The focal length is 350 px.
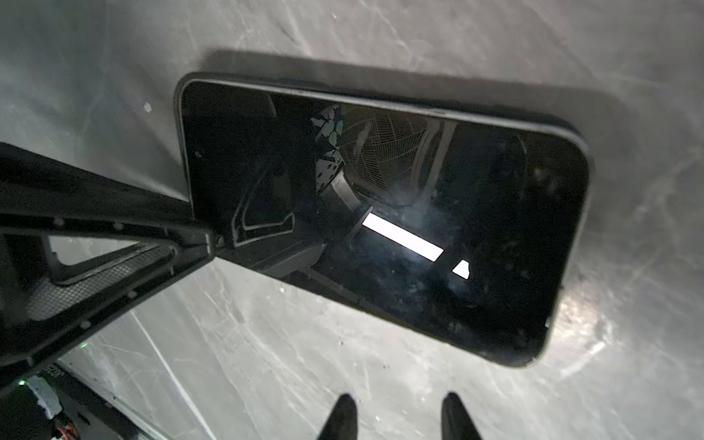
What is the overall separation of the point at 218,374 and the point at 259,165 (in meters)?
0.14

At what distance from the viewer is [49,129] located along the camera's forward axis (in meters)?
0.21

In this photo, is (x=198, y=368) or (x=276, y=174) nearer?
(x=276, y=174)

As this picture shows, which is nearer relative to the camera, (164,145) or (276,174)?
(276,174)

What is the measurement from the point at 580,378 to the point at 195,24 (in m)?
0.19

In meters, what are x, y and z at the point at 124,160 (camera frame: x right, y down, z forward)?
(-0.115, -0.029, 0.192)

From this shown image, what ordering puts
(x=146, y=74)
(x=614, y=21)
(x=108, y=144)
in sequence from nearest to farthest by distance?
(x=614, y=21) < (x=146, y=74) < (x=108, y=144)

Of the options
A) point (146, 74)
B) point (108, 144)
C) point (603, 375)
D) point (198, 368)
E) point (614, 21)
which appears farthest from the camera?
point (198, 368)

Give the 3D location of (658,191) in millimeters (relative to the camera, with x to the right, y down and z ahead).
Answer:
(85, -7, 86)

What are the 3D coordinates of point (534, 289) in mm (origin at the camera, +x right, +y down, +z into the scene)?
(60, 21, 106)

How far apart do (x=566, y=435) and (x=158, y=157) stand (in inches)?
8.29

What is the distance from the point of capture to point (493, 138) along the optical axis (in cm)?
9.8

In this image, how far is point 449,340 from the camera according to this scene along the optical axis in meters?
0.13

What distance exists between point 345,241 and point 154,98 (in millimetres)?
110

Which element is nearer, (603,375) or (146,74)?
(603,375)

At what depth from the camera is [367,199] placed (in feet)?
0.41

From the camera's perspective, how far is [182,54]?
151 millimetres

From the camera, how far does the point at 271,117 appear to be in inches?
5.17

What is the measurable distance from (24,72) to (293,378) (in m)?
0.21

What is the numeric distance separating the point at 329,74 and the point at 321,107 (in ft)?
0.04

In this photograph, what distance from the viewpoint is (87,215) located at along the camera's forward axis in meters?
0.12

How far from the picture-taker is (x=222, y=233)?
16.3 cm

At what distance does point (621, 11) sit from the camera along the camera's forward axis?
0.258 feet
